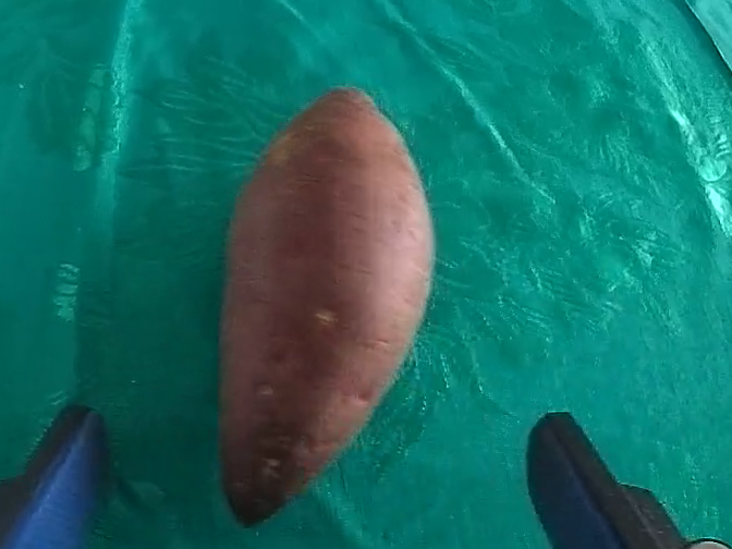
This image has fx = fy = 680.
Prompt: Is it the green tablecloth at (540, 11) or the brown sweet potato that's closer to the camera?
Response: the brown sweet potato

Prompt: Is the width of the brown sweet potato above 0.8 inches? Write 1 for yes and 0 for no.
Response: 1

